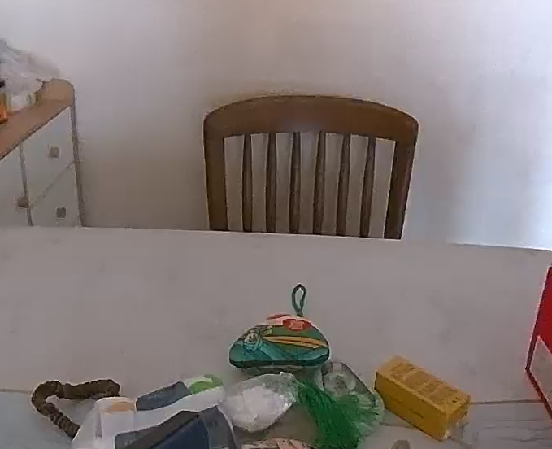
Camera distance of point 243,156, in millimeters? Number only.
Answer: 1328
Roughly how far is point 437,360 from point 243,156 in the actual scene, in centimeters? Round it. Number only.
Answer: 88
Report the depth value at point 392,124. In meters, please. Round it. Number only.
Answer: 1.26
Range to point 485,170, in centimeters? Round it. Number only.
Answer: 141
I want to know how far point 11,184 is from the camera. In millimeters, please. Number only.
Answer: 1036
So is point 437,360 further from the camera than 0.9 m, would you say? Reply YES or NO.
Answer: NO.
